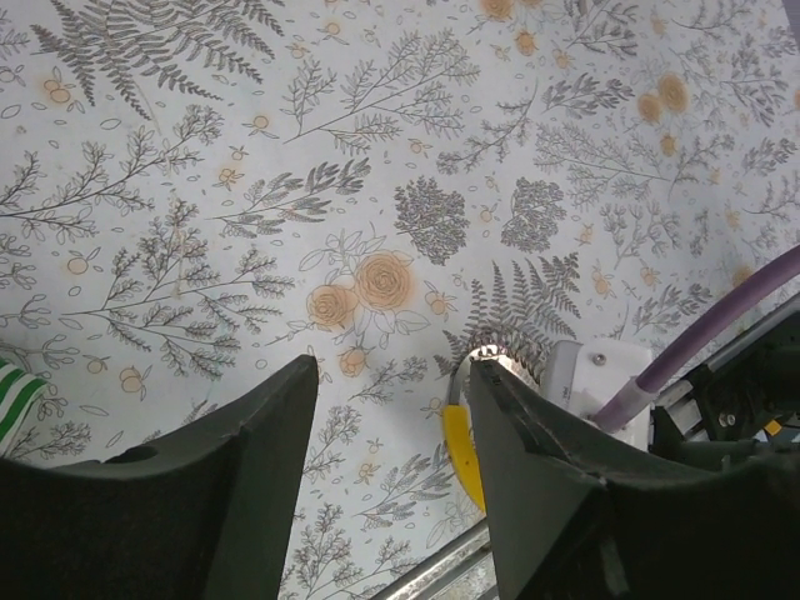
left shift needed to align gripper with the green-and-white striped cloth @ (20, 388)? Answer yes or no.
yes
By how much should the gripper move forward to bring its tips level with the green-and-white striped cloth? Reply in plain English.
The approach-axis offset between the TCP and the green-and-white striped cloth is 33 millimetres.
